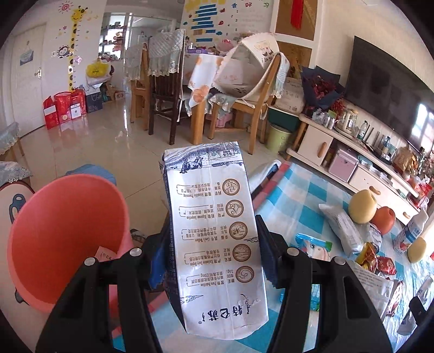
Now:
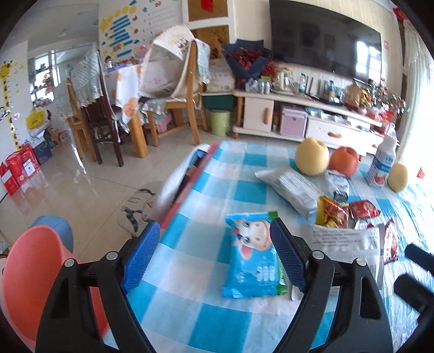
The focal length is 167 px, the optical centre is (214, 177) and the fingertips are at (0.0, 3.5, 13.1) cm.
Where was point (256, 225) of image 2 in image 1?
[318, 249]
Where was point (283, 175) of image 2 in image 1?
[339, 214]
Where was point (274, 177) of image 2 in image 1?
[333, 213]
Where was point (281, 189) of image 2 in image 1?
[337, 226]
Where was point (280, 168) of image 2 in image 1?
[336, 207]
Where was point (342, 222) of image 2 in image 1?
[372, 268]
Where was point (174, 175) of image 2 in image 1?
[252, 180]
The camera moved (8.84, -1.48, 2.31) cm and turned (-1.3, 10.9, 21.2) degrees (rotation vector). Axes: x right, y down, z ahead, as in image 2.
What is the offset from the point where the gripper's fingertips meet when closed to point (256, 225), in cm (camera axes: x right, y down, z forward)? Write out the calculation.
In image 1: (318, 249)
Lens distortion: too large to triangulate
Depth ≈ 19.8 cm
Right of the camera ≈ 5.2 cm
Down from the camera ≈ 6.1 cm
Offset = (right, down, depth) - fingertips = (5.2, 6.1, 19.8) - (0.0, 3.5, 13.1) = (5.2, 2.6, 6.7) cm
Between the fingers? no
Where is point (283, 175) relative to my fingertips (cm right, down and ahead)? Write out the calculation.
In image 1: (339, 214)
Lens distortion: too large to triangulate
Depth ≈ 29.3 cm
Right of the camera ≈ 13.0 cm
Down from the camera ≈ -0.4 cm
Offset = (right, down, depth) - fingertips = (13.0, -0.4, 29.3) - (0.0, 3.5, 13.1) = (13.0, -3.9, 16.2) cm
Between the fingers? no
